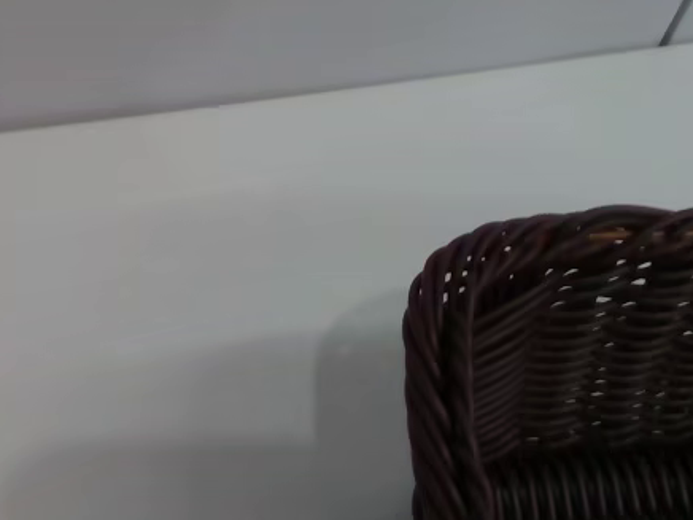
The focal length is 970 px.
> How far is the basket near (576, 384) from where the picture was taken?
Approximately 320 mm.
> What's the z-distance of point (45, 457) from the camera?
Approximately 341 mm.
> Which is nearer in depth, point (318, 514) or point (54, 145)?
Point (318, 514).
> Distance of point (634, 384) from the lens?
Approximately 324 mm.
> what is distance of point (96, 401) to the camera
Approximately 354 mm.
